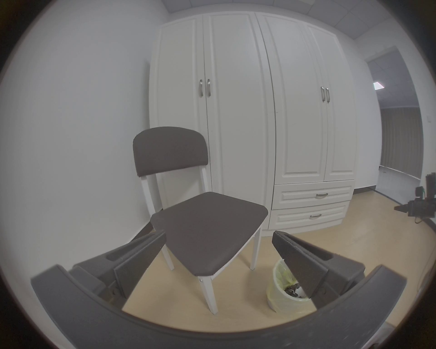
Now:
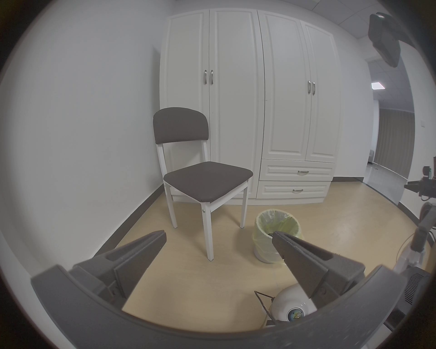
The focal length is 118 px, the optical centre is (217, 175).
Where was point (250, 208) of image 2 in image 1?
[262, 242]
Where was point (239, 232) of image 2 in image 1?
[249, 275]
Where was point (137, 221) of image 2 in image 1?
hidden
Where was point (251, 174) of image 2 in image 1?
[266, 214]
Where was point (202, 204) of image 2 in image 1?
[200, 277]
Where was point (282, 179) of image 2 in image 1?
[298, 206]
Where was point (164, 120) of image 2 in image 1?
[147, 146]
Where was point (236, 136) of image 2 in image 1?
[242, 159]
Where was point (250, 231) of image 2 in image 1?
[262, 273]
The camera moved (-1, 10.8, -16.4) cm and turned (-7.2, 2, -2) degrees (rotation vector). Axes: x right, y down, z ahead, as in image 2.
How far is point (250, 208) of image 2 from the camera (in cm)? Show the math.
Same point in image 1: (262, 242)
Lens distortion: too large to triangulate
Estimated depth ≈ 102.5 cm
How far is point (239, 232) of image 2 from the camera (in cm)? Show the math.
Same point in image 1: (249, 275)
Lens distortion: too large to triangulate
Estimated depth ≈ 76.9 cm
